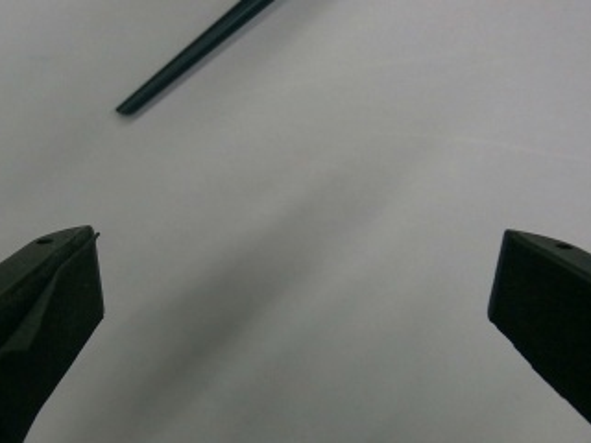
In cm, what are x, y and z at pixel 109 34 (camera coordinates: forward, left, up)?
(13.3, 6.4, 6.5)

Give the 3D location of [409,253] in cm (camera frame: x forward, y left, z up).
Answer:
(16.0, -4.3, -1.3)

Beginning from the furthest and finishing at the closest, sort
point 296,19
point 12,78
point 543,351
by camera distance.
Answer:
point 296,19
point 12,78
point 543,351

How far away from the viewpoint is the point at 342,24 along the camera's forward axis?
152 mm

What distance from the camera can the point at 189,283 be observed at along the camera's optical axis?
0.458 feet

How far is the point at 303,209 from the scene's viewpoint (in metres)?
0.149

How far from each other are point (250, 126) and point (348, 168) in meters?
0.040

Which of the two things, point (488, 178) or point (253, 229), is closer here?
point (253, 229)

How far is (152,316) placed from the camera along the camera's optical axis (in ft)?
0.448

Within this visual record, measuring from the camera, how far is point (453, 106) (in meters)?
0.163

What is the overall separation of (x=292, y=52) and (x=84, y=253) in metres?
0.107

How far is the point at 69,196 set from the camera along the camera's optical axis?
5.12 inches

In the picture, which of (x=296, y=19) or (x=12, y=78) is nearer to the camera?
(x=12, y=78)

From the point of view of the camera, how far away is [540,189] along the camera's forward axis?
0.173 meters

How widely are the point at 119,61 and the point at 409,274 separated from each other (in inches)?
5.20

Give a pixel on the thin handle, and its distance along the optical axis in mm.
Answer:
(187, 58), 136 mm

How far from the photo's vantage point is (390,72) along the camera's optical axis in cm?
15.7

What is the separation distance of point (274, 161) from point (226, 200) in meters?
0.023
